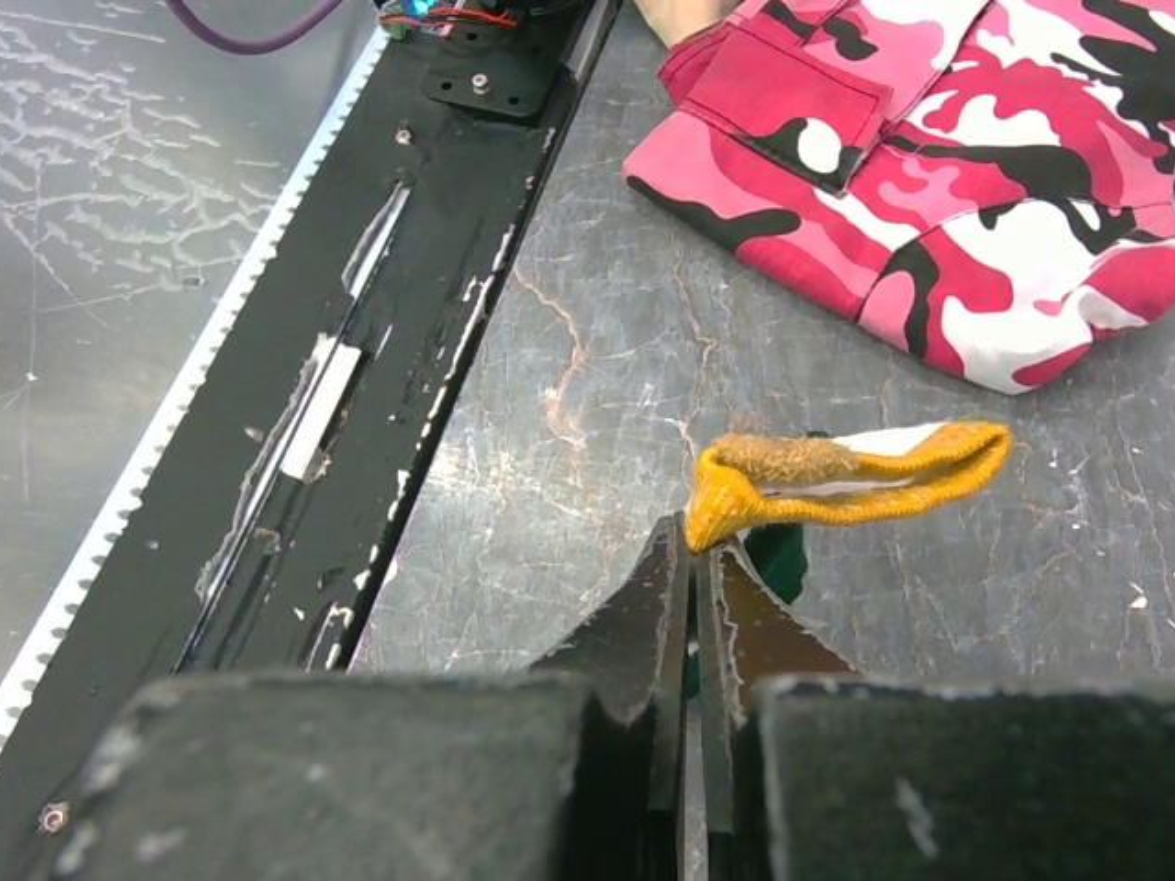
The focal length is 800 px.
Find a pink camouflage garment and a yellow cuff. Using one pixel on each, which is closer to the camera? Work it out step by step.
Pink camouflage garment: pixel (933, 155), depth ~ 40.5 cm
Yellow cuff: pixel (878, 476), depth ~ 13.4 cm
Compare the depths: 13.4 < 40.5
Answer: yellow cuff
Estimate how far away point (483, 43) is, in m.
0.46
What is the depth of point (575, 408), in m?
0.39
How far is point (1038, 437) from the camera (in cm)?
38.6
